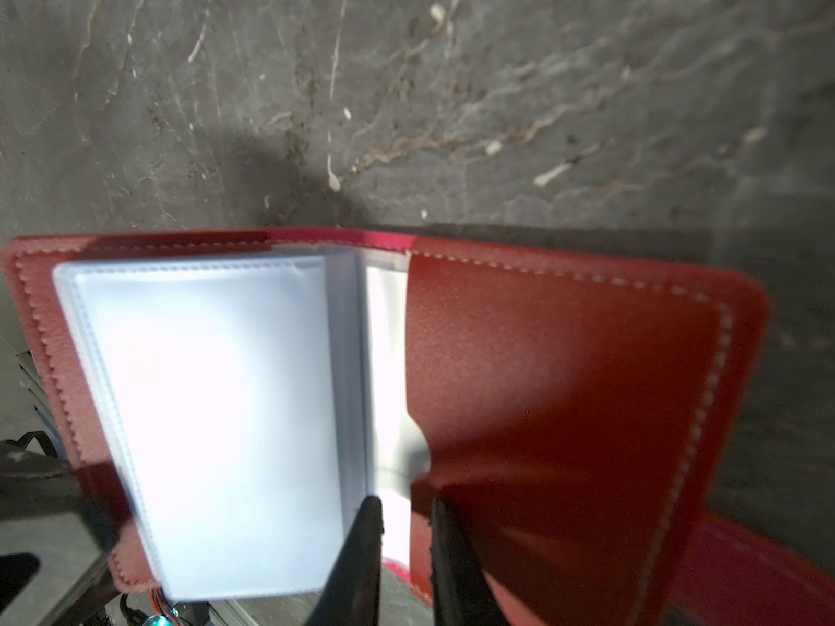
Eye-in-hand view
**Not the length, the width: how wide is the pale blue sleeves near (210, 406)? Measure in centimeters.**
6.5 cm.

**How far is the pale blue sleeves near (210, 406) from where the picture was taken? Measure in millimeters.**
85 mm.

